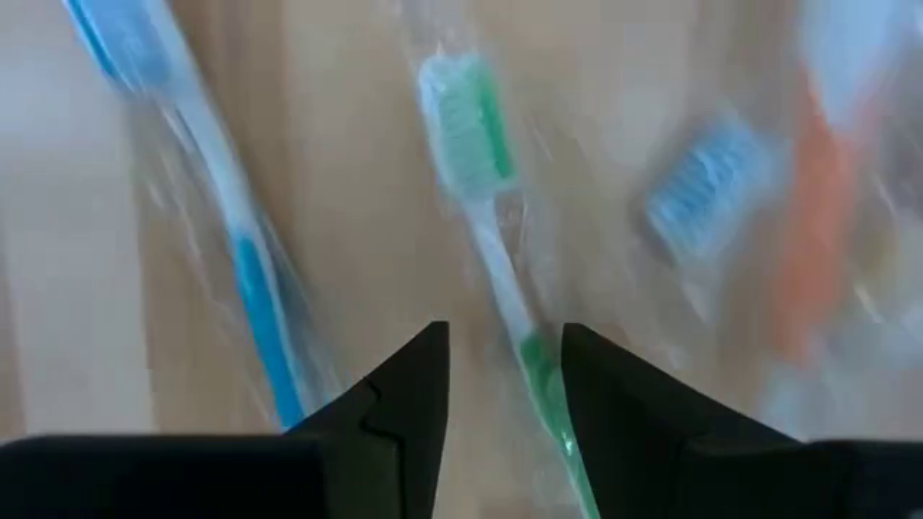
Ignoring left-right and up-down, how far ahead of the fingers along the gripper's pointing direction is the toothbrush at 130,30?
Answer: Depth-wise, along the approach, the toothbrush at 130,30 lies in front of the fingers by 2.1 cm.
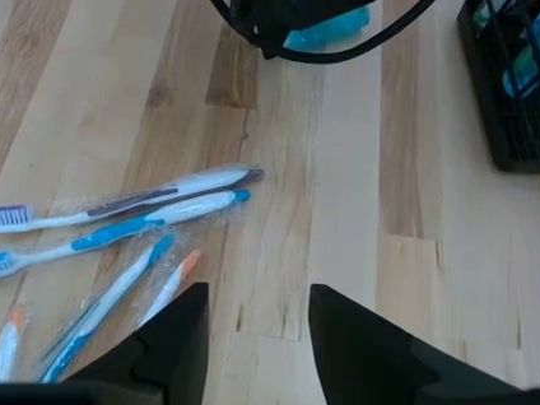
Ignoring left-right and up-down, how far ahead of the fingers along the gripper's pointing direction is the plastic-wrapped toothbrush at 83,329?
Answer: Depth-wise, along the approach, the plastic-wrapped toothbrush at 83,329 lies in front of the fingers by 10.9 cm.
